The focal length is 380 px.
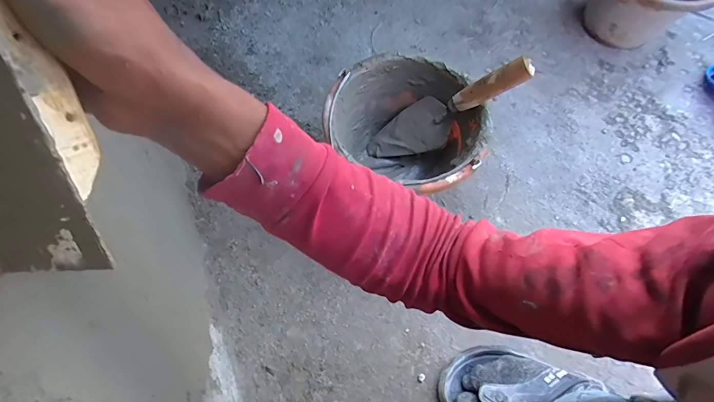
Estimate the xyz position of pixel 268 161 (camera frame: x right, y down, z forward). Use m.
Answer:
(-0.052, -0.023, 0.220)

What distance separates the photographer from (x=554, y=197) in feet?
2.305

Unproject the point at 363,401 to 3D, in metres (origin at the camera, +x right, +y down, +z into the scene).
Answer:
(0.010, 0.292, 0.548)

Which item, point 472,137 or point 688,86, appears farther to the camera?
point 688,86

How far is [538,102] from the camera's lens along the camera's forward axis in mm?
794

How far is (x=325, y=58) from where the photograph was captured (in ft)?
2.684

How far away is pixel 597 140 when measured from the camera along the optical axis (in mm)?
762

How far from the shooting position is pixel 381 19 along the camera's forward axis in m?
0.872

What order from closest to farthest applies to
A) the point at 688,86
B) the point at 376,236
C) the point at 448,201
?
the point at 376,236, the point at 448,201, the point at 688,86

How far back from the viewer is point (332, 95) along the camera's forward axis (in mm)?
579

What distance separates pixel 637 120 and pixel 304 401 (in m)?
0.839

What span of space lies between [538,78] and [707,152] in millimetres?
356

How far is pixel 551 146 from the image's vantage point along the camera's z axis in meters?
0.751

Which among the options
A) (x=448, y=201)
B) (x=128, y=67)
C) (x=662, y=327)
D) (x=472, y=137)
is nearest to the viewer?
(x=128, y=67)

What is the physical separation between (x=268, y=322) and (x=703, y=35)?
3.827ft

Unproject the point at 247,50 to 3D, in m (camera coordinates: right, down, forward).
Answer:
(-0.238, -0.327, 0.818)

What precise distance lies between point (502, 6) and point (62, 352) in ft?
3.347

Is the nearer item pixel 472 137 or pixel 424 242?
pixel 424 242

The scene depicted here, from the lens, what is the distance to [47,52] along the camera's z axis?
0.524ft

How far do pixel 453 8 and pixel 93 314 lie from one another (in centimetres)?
91.8

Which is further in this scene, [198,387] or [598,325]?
[198,387]

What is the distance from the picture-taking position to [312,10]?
0.878m

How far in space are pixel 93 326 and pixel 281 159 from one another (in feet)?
0.598
